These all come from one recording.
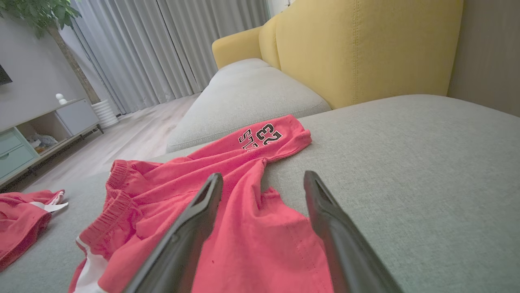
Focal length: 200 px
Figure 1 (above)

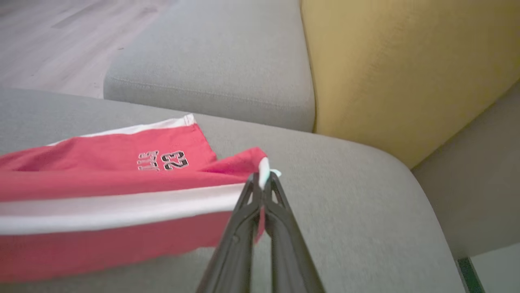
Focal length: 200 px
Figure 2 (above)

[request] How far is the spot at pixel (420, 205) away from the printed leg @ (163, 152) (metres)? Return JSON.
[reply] {"result_m": 0.43}
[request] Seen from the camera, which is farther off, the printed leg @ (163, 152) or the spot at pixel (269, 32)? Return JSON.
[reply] {"result": "spot at pixel (269, 32)"}
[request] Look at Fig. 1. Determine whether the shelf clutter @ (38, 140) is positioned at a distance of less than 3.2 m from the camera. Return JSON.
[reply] {"result": true}
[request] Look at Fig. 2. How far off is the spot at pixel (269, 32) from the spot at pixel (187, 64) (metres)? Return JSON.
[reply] {"result_m": 0.35}
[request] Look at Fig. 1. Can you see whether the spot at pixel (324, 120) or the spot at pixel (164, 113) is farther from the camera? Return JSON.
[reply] {"result": "spot at pixel (164, 113)"}
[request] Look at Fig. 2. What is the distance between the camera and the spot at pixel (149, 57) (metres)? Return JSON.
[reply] {"result_m": 0.50}
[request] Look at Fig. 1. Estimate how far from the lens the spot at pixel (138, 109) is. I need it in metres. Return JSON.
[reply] {"result_m": 3.56}
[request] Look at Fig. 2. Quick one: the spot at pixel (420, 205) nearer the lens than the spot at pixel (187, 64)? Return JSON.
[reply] {"result": true}
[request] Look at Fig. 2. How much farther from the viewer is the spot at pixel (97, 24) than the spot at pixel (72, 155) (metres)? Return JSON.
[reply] {"result_m": 1.05}
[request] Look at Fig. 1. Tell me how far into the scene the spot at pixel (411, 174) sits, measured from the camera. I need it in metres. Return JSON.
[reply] {"result_m": 0.22}
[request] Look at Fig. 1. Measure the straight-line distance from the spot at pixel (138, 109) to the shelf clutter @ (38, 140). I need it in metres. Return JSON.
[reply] {"result_m": 1.74}
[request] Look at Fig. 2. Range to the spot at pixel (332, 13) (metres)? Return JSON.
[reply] {"result_m": 0.58}
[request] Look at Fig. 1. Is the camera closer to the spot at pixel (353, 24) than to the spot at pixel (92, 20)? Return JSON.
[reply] {"result": true}
